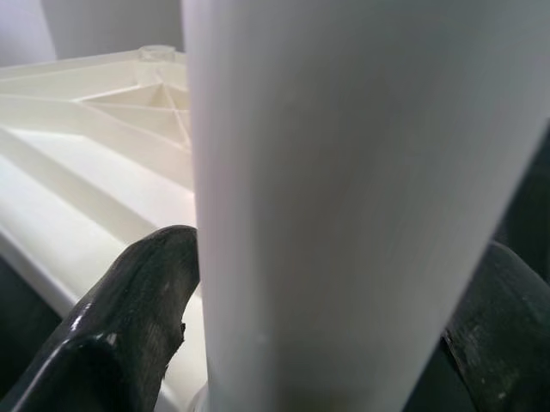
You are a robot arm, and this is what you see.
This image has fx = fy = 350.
[INFO] measured depth of point [136, 325]: 60 mm.
[INFO] point [250, 329] distance from lens: 63 mm.
[INFO] distance point [127, 286] to point [283, 354]: 31 mm.
[INFO] depth to point [455, 366]: 70 mm.
[INFO] measured depth of point [377, 389]: 65 mm.
